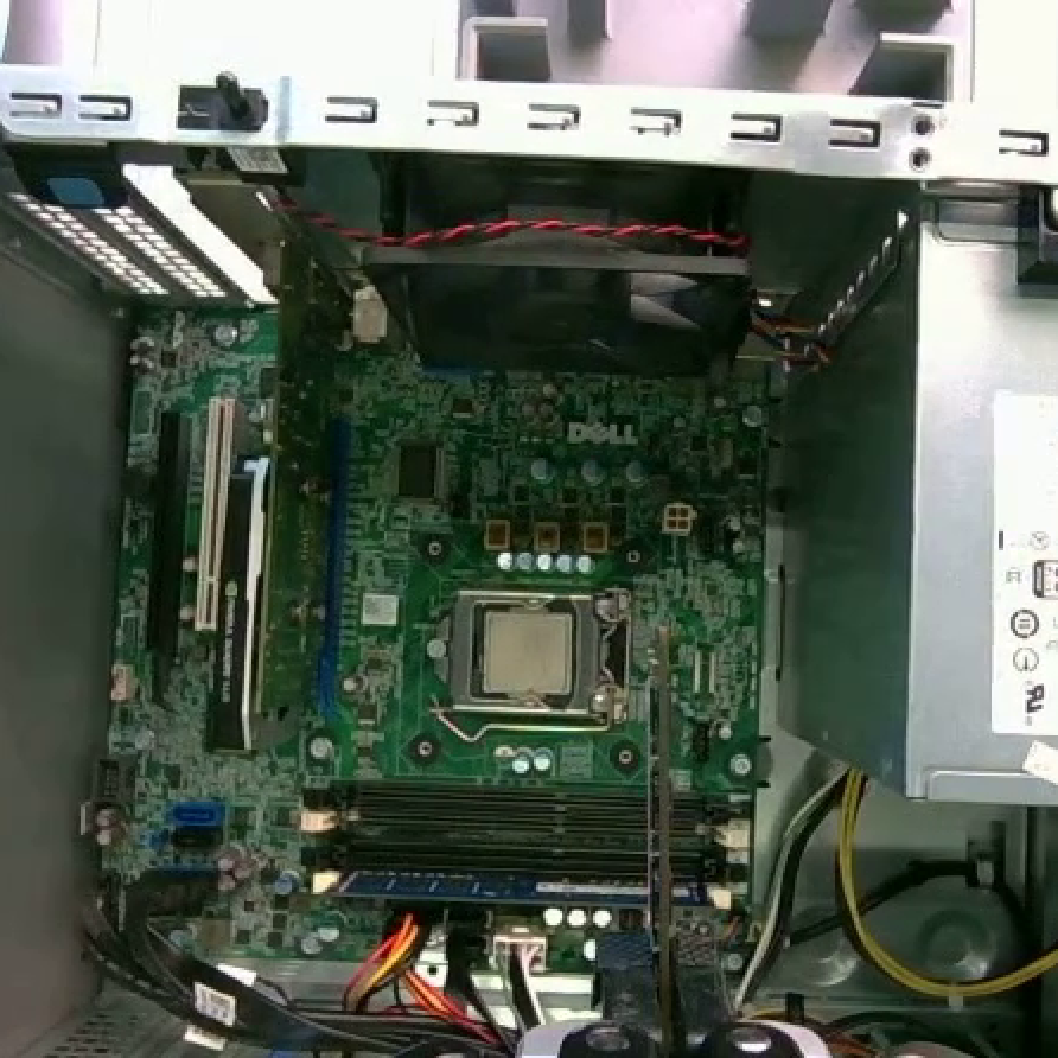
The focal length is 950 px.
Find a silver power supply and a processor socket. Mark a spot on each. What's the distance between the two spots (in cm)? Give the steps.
Silver power supply: at (1025, 546), depth ~ 21.5 cm
Processor socket: at (530, 653), depth ~ 34.8 cm
Difference in the image plane ~ 12.8 cm
Depth difference = 34.8 - 21.5 = 13.3 cm
Distance = sqrt(difference in the image plane**2 + depth difference**2) = sqrt(12.8**2 + 13.3**2) = 18.5 cm
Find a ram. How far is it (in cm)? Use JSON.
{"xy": [660, 952], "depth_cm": 14.0}
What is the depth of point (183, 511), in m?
0.350
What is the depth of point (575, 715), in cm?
34.9
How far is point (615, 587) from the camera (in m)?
0.353
